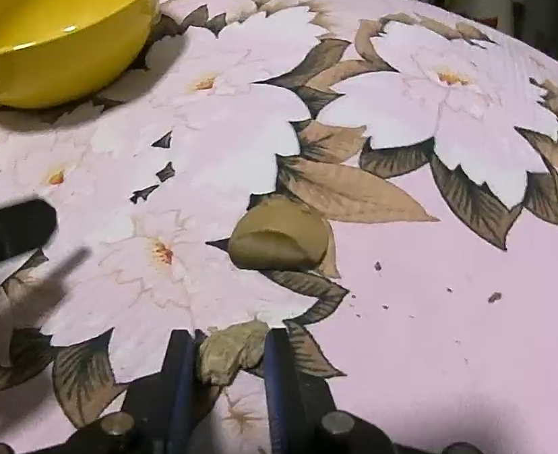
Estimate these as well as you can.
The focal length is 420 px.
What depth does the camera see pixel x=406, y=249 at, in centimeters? 13.9
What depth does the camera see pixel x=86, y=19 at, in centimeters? 24.5
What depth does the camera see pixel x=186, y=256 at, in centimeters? 14.6
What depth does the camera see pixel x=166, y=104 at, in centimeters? 19.9
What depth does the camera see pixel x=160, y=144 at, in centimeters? 18.4
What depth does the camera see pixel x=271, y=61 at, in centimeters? 19.8
